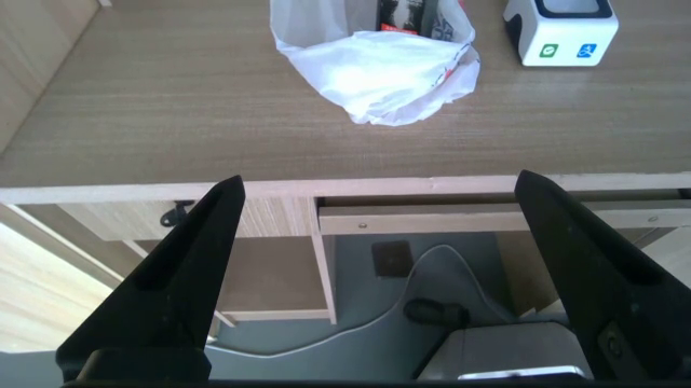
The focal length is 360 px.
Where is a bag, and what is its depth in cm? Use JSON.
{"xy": [390, 74], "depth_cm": 33.5}
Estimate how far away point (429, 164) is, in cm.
34.9
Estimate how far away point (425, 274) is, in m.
0.979
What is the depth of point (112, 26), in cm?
47.8
